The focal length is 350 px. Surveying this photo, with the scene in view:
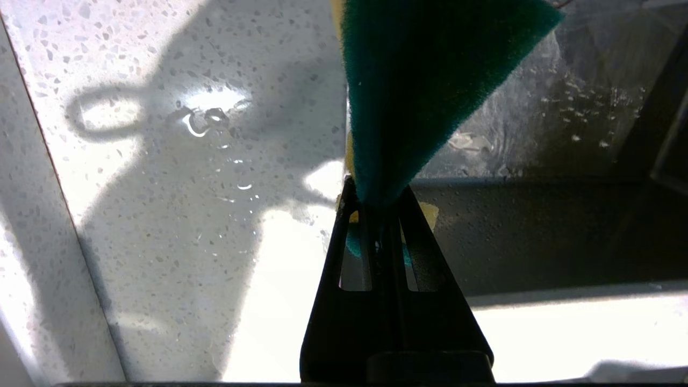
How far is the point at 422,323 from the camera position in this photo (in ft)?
0.244

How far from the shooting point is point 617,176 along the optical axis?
499mm

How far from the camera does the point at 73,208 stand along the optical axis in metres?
0.196

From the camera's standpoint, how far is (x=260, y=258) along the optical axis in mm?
226

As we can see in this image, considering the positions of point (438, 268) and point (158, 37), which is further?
point (158, 37)

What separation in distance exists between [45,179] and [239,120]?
0.103 meters

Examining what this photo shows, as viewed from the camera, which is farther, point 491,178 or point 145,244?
point 491,178

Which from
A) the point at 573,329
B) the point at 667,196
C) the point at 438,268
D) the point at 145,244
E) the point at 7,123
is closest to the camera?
the point at 438,268

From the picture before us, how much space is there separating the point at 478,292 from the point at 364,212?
0.233 m

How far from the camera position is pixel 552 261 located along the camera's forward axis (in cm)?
33.5

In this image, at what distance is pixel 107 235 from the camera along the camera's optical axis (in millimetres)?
205

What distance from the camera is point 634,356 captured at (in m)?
0.334

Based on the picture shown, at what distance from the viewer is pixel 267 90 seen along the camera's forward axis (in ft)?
0.603

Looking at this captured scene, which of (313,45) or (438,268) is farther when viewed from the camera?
(313,45)

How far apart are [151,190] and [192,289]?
73mm

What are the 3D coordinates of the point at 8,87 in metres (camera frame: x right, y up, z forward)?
(-0.153, 0.050, 0.157)

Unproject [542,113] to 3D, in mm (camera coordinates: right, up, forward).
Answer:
(258, 111, 456)

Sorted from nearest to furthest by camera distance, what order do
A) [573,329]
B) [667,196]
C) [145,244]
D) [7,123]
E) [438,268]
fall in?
[438,268], [7,123], [145,244], [573,329], [667,196]

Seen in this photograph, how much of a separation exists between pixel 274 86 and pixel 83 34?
0.090m

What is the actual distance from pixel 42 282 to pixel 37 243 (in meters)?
0.020

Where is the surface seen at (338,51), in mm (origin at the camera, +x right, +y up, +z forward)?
(-4, 76, 180)

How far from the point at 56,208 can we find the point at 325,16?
0.573 feet

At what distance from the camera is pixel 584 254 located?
0.348 metres
